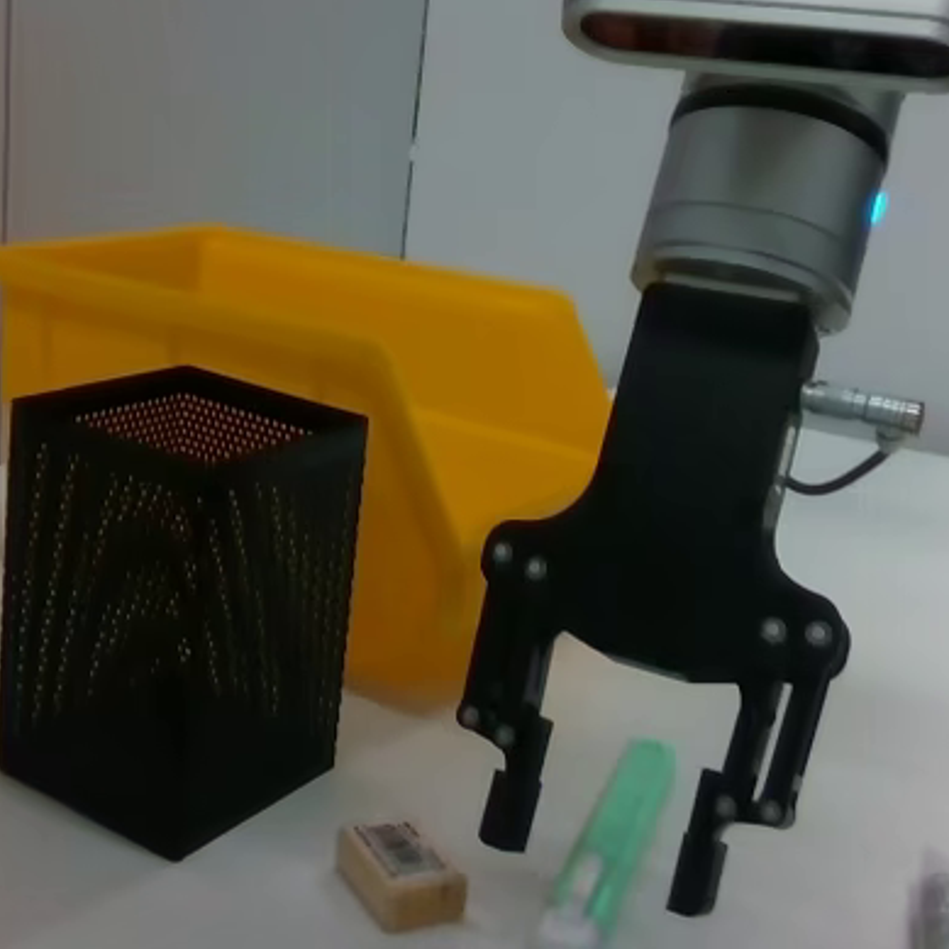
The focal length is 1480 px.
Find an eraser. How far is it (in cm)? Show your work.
Pixel: (403, 867)
Opposite edges: (342, 877), (464, 877)
Apparent span = 464 − 342 = 122 px
Physical span ≈ 3.3 cm
Distance = focal length × physical span / apparent span = 1480 × 3.3 / 122 = 40.0 cm
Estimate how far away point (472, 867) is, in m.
0.403
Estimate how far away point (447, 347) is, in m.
0.600
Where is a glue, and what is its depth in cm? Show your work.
Pixel: (623, 806)
Opposite edges: (578, 836), (639, 860)
Apparent span = √((639 − 578)² + (860 − 836)²) = 66 px
Physical span ≈ 1.7 cm
Distance = focal length × physical span / apparent span = 1480 × 1.7 / 66 = 38.1 cm
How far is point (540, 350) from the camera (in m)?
0.579
